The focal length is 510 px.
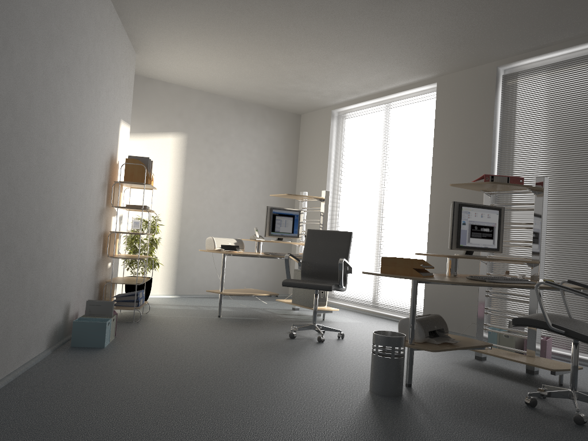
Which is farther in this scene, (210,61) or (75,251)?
(210,61)

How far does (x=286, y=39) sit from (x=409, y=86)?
1965 millimetres

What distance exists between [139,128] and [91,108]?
2644 mm

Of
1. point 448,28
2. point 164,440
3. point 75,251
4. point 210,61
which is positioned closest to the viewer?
point 164,440

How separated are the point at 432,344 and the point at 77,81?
3209 millimetres

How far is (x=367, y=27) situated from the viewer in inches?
191

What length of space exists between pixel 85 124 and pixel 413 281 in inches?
113

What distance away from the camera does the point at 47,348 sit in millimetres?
3612

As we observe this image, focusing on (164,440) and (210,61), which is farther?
(210,61)

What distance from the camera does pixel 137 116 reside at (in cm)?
687

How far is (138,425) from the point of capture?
2.40m

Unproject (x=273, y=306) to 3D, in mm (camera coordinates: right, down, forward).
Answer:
(-275, 1166, 6873)

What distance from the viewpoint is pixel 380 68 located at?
5939 millimetres

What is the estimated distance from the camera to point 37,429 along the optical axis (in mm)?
2275

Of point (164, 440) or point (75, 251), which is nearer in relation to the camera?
point (164, 440)

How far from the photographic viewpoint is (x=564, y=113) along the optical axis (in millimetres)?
4890

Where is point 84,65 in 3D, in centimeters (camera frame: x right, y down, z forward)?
(-164, -121, 398)

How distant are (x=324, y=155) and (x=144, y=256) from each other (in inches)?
137

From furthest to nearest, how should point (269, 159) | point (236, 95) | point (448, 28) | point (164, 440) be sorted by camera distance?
point (269, 159) > point (236, 95) > point (448, 28) > point (164, 440)

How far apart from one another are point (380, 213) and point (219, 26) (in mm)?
3258

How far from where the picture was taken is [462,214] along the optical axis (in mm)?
3960

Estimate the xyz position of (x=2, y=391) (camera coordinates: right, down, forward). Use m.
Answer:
(-1.57, 0.92, 2.74)

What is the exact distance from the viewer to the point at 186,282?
23.9 ft
